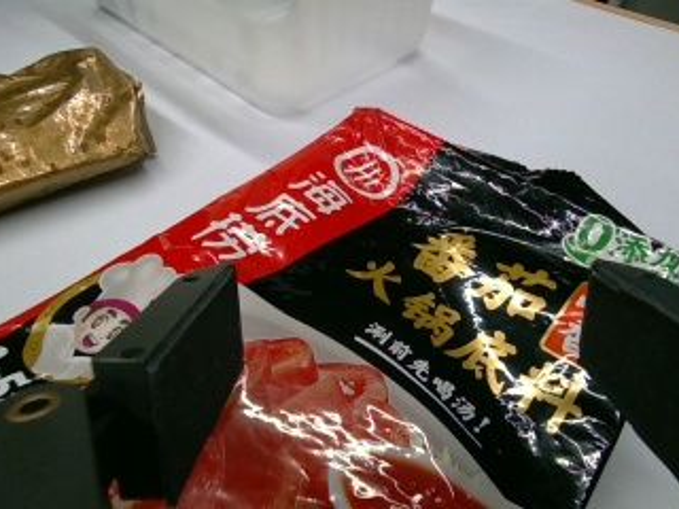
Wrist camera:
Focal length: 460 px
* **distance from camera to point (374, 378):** 12 cm.
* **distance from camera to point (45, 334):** 12 cm.
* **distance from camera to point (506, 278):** 15 cm.
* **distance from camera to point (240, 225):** 15 cm.
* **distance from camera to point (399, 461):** 10 cm.
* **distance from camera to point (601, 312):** 8 cm.
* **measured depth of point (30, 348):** 12 cm.
